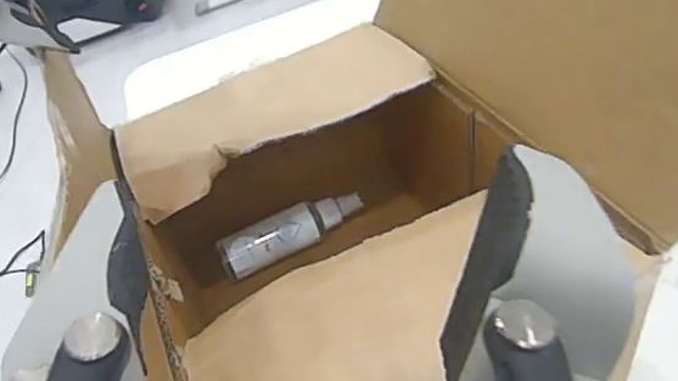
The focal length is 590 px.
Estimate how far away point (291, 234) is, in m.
0.505
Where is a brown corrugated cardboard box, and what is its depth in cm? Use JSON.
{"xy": [605, 50], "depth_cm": 29.8}
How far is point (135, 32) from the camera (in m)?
2.321
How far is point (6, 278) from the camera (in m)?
1.469
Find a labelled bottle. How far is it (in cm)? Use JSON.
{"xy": [297, 228], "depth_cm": 50.7}
